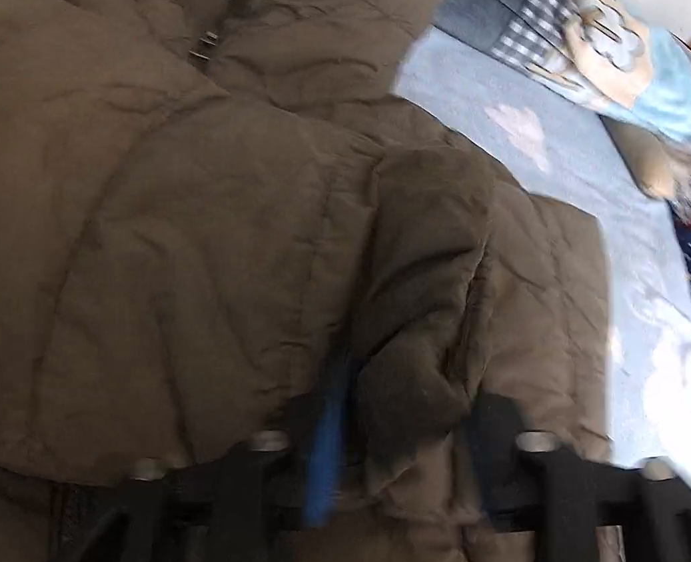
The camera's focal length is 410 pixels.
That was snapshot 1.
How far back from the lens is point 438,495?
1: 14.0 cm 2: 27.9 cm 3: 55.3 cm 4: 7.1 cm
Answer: 1
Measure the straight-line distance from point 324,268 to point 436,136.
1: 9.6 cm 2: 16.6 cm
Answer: 2
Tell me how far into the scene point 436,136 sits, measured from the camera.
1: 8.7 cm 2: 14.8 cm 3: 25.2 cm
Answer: 3
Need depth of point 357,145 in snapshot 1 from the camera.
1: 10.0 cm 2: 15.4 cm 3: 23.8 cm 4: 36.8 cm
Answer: 2
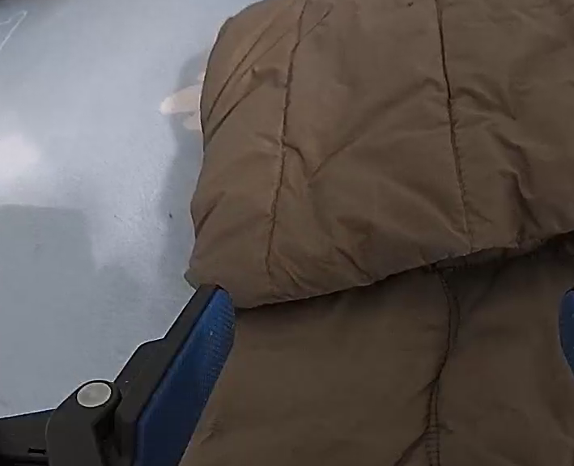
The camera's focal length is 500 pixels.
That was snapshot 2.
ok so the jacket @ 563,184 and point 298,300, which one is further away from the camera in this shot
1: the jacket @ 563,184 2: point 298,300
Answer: 2
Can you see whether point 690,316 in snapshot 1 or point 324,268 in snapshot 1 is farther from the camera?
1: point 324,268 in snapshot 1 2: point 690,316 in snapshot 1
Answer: 2
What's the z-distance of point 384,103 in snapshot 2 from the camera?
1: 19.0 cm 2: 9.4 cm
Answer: 1
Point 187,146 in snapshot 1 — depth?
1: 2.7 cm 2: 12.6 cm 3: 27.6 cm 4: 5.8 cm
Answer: 2
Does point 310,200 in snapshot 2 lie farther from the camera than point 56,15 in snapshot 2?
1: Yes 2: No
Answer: 2
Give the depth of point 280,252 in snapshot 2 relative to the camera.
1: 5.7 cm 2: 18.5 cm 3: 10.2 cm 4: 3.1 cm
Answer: 2
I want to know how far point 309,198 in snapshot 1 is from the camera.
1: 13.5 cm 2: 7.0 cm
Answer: 1
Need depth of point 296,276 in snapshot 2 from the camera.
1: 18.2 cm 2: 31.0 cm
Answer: 1
